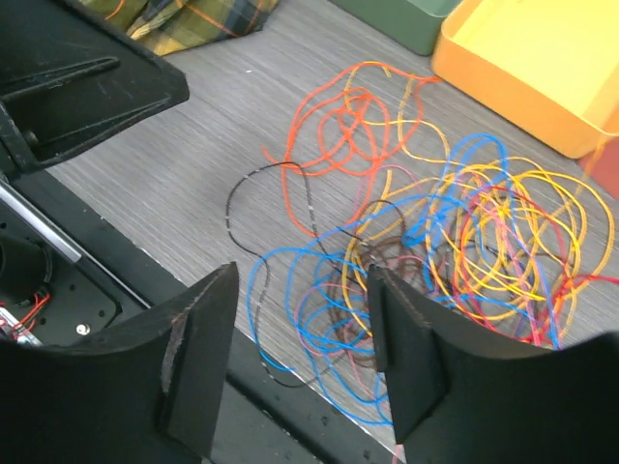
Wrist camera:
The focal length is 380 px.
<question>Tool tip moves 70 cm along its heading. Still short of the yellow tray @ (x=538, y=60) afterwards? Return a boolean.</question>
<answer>false</answer>
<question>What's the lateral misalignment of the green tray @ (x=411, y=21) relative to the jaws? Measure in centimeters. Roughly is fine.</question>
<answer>right: 10 cm</answer>
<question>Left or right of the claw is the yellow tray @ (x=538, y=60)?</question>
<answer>right</answer>
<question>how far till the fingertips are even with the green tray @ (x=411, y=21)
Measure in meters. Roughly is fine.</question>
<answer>0.31 m</answer>
